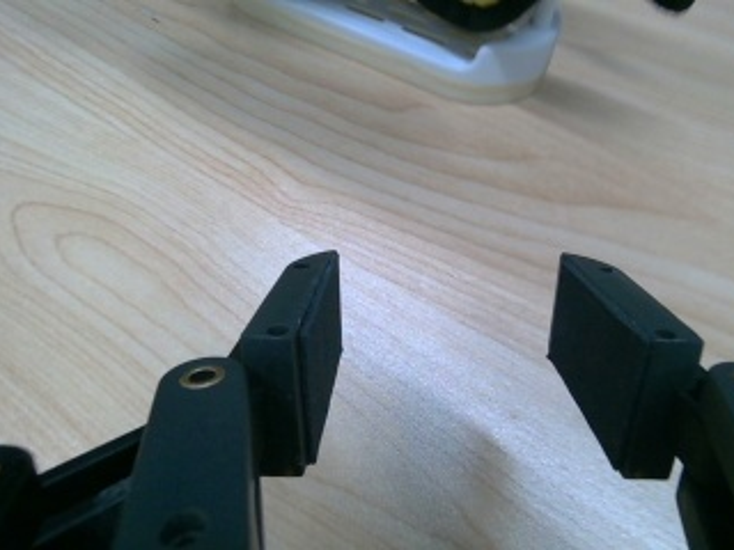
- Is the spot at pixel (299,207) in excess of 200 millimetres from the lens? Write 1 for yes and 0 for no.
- 0
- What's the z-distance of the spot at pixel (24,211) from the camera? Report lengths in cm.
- Approximately 16.8 centimetres.
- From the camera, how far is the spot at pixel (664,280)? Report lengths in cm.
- 15.2 centimetres.
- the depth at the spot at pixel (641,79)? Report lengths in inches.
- Approximately 8.7 inches.
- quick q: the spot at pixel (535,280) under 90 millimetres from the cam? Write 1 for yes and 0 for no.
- 0
